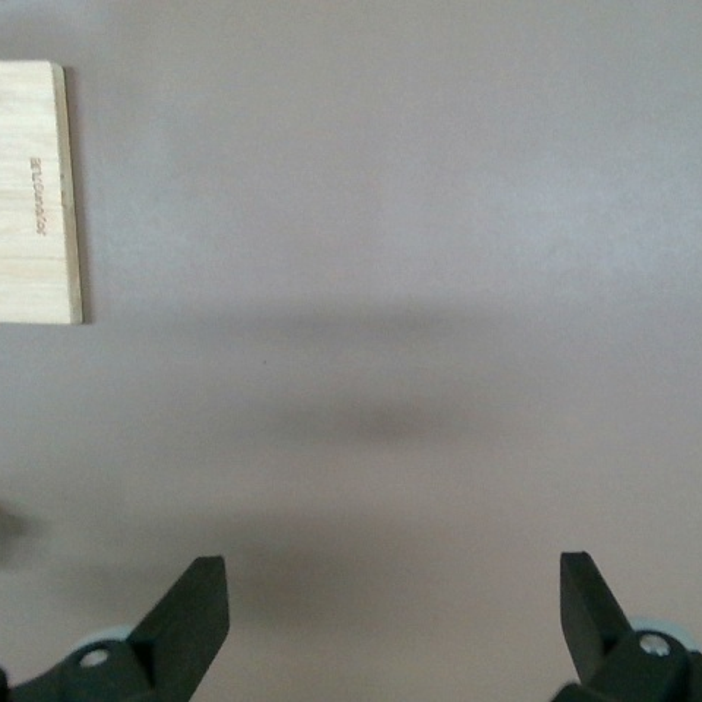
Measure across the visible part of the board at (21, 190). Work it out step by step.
Physical size ≈ 23.5 cm
Opposite edges: (21, 62), (21, 322)
Size in the image = 322 − 62 = 260 px
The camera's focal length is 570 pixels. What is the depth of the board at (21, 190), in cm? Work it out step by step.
Depth = focal length × physical size ÷ size in the image = 570 × 23.5 ÷ 260 = 51.5 cm
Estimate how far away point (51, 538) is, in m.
0.594
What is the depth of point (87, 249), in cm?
53.7
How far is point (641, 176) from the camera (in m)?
0.468
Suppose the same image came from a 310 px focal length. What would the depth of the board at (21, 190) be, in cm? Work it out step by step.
Depth = focal length × physical size ÷ size in the image = 310 × 23.5 ÷ 260 = 28.0 cm
